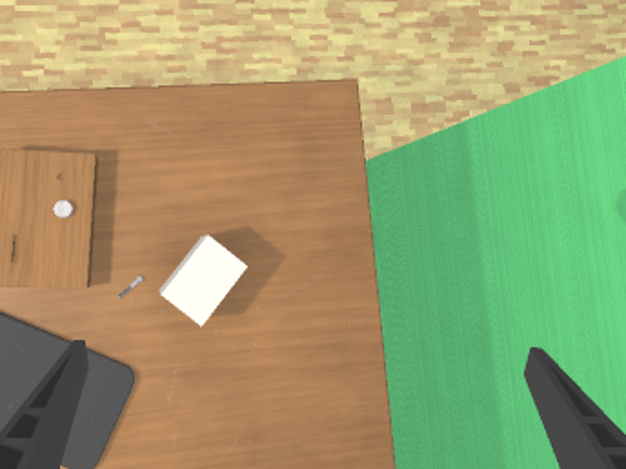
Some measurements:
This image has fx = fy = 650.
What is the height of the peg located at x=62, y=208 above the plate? 0.7 cm
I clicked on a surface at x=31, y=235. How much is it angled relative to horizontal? 0 degrees
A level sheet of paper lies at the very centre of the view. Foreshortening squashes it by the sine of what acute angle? 75 degrees
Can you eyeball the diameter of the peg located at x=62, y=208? 1.1 cm
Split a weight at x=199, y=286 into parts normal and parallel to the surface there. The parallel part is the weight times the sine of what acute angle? 0 degrees
